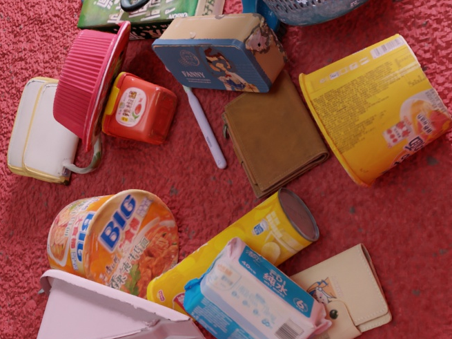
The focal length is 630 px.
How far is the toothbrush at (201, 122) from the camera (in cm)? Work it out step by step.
Edges: (186, 86), (224, 168)
Actual size across the line of sight ≈ 12.3 cm
Apparent size = √((224 − 186)² + (168 − 86)²) = 90 px
Distance from the camera = focal length × actual size / apparent size = 630 × 12.3 / 90 = 86.1 cm
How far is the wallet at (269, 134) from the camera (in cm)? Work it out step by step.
Edges: (242, 93), (290, 182)
Actual size across the line of sight ≈ 12.3 cm
Apparent size = √((290 − 242)² + (182 − 93)²) = 101 px
Distance from the camera = focal length × actual size / apparent size = 630 × 12.3 / 101 = 76.7 cm
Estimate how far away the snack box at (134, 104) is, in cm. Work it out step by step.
Edges: (107, 100), (172, 120)
Actual size across the line of sight ≈ 9.6 cm
Apparent size = √((172 − 107)² + (120 − 100)²) = 68 px
Distance from the camera = focal length × actual size / apparent size = 630 × 9.6 / 68 = 88.9 cm
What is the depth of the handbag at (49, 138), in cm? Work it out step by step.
Edges: (54, 78), (54, 182)
Actual size across the line of sight ≈ 16.5 cm
Apparent size = 182 − 78 = 104 px
Distance from the camera = focal length × actual size / apparent size = 630 × 16.5 / 104 = 100.0 cm
